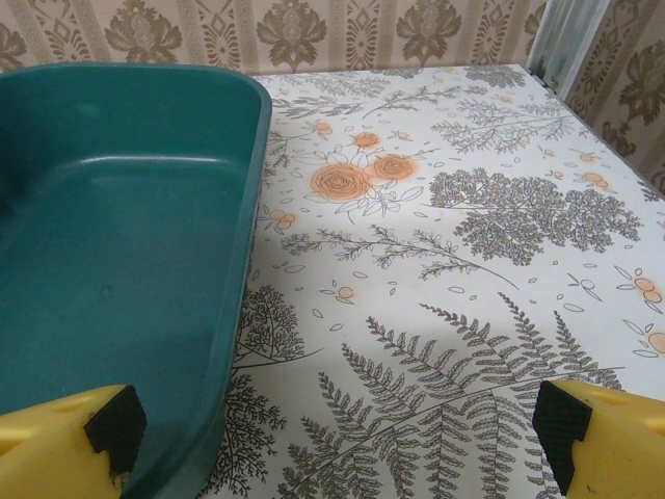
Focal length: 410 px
**Question:** Estimate how far from the lens the spot at [608, 30] is. [millimetres] A rough figure will do. Leave out the unit.
**Answer:** 389

**Question:** If I'm looking through this camera, how far away is the teal dish located at [243, 228], in millimetres? A rough figure will do. Leave out the unit.
**Answer:** 149

**Question:** From the camera's viewpoint, is the spot at [614, 116] closer in than the spot at [311, 138]?
**Answer:** No

**Question:** Estimate the distance between the camera and the spot at [547, 151]. [millimetres] A rough figure will do. Leave out the unit.
**Answer:** 306

**Question:** i need the depth for the spot at [266, 255]
[millimetres] A rough figure will do. Leave out the unit.
**Answer:** 229

**Question:** Quick one: depth of the spot at [217, 206], in millimetres? A rough figure will do. Leave out the unit.
**Answer:** 248

**Question:** Check whether the distance from the camera to the spot at [391, 120] exceeds 530 millimetres.
**Answer:** No

**Question:** I'm wondering how far the teal dish located at [243, 228] is from the spot at [266, 255]. [millimetres] A rough figure will do. Leave out the unit.
**Answer:** 81

